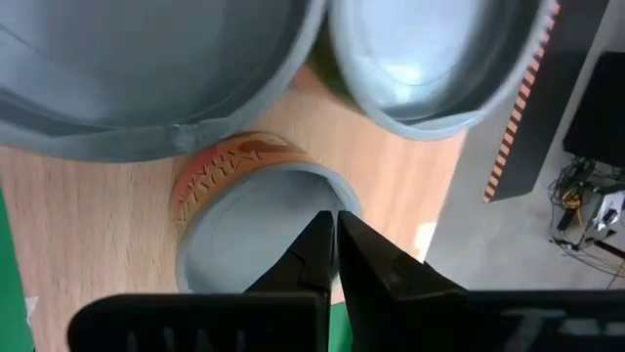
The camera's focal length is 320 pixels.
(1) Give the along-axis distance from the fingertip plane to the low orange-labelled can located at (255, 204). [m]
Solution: 0.008 m
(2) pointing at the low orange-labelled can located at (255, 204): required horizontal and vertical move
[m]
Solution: 0.030 m left and 0.006 m up
